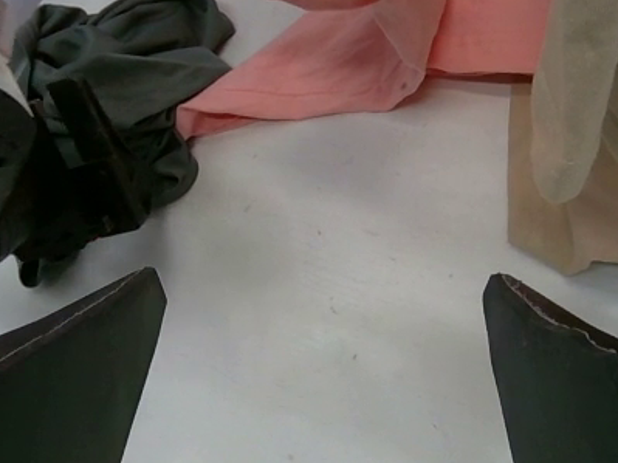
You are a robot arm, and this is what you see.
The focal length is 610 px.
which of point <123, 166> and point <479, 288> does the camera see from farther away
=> point <123, 166>
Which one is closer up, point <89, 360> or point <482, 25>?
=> point <89, 360>
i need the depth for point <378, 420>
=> 32.8 cm
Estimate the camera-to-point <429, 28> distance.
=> 35.3 cm
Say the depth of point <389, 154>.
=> 40.2 cm
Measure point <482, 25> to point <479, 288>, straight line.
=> 16.7 cm
